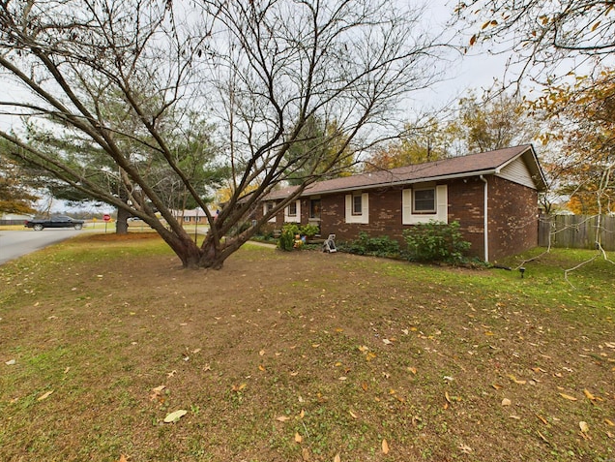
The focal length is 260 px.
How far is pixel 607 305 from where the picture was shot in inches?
178

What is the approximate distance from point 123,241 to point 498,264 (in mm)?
18738

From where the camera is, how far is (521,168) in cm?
1026

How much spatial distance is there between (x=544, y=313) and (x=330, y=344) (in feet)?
11.8

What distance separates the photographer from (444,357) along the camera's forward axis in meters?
2.86

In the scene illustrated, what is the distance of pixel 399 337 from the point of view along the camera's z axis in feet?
10.8

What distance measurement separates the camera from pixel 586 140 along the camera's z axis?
5274mm

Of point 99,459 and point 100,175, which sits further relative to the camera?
point 100,175

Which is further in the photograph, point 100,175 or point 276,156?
point 100,175

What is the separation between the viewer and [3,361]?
107 inches

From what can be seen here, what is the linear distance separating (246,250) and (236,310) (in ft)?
24.1

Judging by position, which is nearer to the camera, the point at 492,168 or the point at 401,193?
the point at 492,168

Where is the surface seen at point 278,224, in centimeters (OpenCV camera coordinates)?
(-190, -44, 1695)

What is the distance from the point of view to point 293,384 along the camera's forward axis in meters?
2.42

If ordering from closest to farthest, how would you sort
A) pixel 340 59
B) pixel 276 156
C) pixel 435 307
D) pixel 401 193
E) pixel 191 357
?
1. pixel 191 357
2. pixel 435 307
3. pixel 340 59
4. pixel 276 156
5. pixel 401 193

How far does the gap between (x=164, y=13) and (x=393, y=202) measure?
8763 millimetres

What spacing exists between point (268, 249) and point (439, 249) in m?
7.07

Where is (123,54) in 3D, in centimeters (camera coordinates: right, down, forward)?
(-290, -278, 414)

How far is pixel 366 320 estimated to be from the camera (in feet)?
12.5

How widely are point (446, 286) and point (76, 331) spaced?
6360 mm

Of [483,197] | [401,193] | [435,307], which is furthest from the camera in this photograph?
[401,193]

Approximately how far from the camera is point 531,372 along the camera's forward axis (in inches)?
103

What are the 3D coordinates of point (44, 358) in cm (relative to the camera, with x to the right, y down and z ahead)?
(-277, 135, 278)
